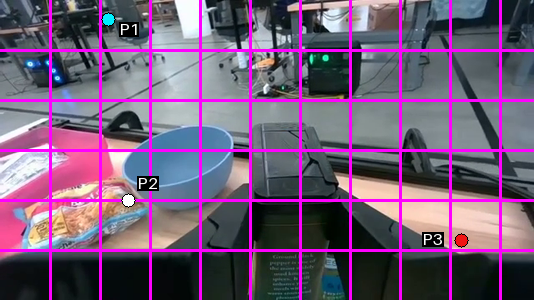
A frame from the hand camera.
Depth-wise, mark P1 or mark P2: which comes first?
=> mark P2
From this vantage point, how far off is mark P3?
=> 29.2 cm
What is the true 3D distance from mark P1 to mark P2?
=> 535.9 cm
